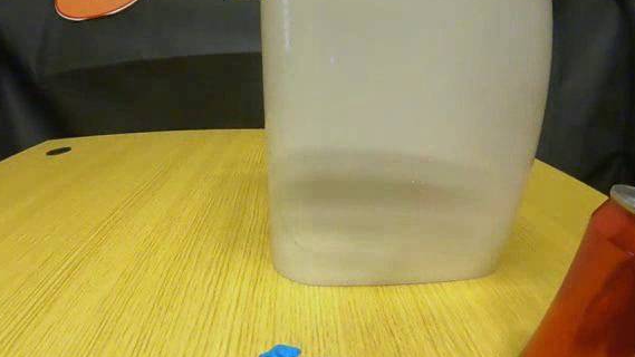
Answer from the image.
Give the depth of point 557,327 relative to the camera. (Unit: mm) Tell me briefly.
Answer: 122 mm.
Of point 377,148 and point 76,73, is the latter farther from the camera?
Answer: Yes
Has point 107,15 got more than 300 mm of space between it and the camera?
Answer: Yes
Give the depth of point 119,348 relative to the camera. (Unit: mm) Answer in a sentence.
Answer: It's 144 mm away.
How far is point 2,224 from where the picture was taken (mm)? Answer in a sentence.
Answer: It's about 255 mm away.
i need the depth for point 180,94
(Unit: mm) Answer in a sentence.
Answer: The camera is 698 mm from point 180,94.
